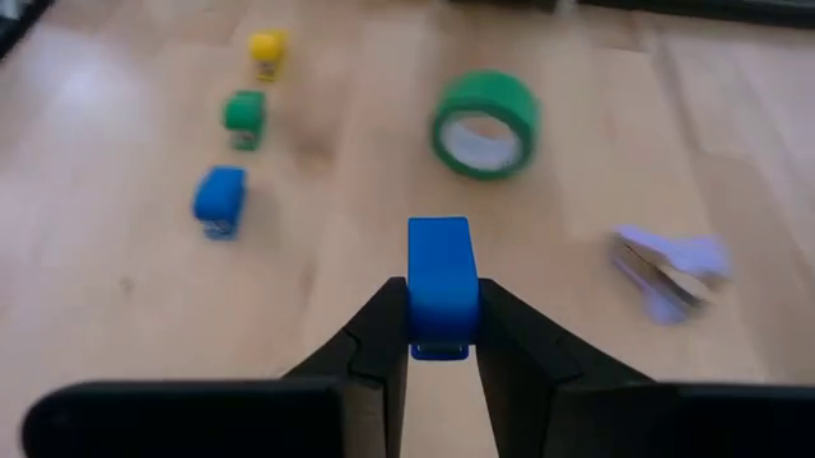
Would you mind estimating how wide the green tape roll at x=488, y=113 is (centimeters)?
~5.5 centimeters
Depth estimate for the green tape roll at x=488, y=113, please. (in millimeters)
~215 millimeters
